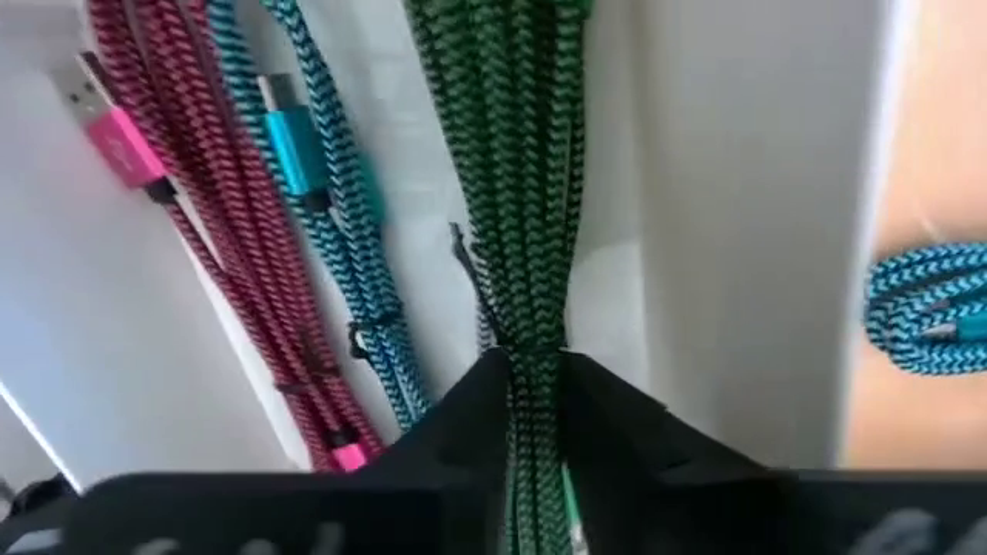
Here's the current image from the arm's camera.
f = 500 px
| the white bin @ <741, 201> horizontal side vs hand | Right. |
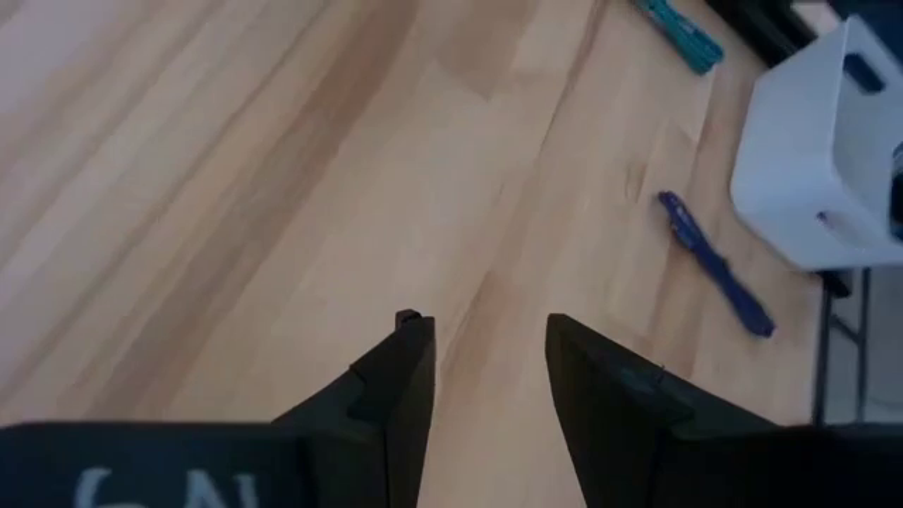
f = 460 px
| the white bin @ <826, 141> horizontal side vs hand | Right. |
